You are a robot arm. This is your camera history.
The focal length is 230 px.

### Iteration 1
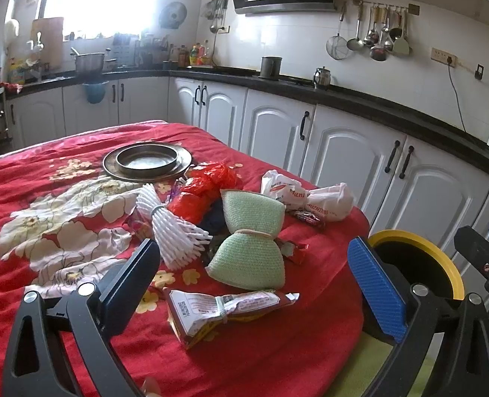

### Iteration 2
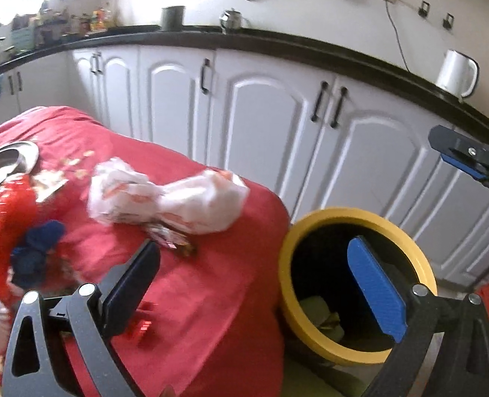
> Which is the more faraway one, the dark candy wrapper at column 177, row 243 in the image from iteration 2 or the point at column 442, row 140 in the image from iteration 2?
dark candy wrapper at column 177, row 243 in the image from iteration 2

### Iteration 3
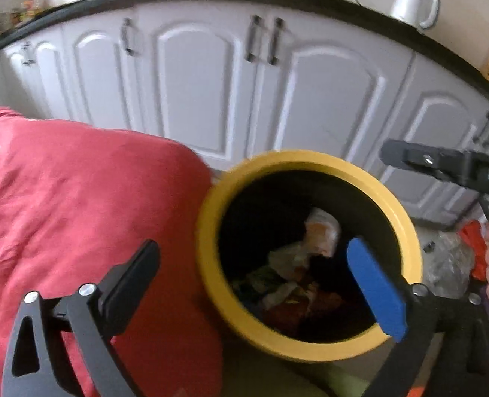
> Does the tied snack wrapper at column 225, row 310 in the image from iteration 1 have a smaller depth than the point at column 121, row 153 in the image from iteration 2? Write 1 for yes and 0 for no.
1
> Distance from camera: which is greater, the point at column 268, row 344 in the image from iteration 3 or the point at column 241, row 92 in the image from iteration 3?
point at column 241, row 92 in the image from iteration 3
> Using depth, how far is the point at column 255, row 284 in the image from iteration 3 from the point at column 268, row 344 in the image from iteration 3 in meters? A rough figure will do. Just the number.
0.26
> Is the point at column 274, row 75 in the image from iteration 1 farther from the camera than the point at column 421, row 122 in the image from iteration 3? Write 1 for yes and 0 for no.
1
